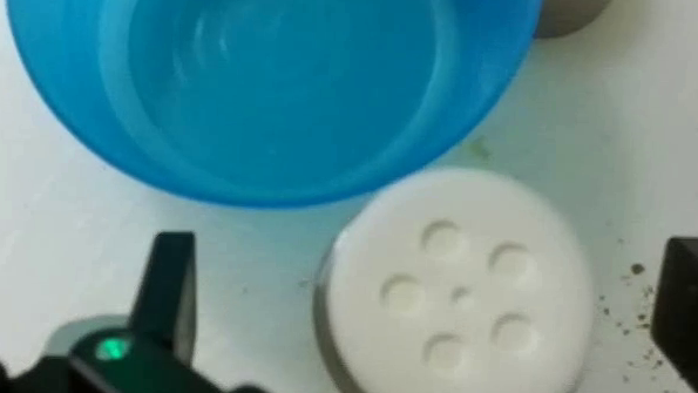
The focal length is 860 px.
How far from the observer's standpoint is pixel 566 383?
4.90 inches

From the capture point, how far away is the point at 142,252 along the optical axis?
0.711 feet

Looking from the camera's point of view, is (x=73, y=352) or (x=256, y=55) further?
(x=256, y=55)

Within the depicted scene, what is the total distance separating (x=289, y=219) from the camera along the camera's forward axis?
0.722 feet

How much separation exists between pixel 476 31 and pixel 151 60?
8.5 cm

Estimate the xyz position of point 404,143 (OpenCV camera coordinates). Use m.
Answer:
(0.013, -0.013, 0.219)

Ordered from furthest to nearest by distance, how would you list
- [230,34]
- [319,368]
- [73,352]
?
[230,34], [319,368], [73,352]

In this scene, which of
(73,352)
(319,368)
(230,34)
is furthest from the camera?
(230,34)

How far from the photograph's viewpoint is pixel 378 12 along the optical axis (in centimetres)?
23.2

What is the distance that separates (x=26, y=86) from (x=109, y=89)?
0.029 m

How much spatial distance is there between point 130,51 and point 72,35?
23 mm

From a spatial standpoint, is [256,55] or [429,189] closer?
[429,189]

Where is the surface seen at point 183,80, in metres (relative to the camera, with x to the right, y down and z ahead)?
(-0.044, -0.031, 0.226)

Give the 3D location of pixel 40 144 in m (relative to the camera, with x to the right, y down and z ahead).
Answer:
(-0.083, -0.014, 0.224)

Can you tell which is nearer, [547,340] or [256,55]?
[547,340]

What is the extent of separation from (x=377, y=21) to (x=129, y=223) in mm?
85

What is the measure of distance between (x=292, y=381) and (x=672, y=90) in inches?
4.88

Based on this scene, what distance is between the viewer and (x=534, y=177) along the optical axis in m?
0.225

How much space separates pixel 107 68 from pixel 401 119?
78 mm

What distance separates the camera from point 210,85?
226mm

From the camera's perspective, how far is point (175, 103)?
22.4 cm

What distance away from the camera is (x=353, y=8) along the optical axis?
233 millimetres

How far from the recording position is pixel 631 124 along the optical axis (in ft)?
0.756
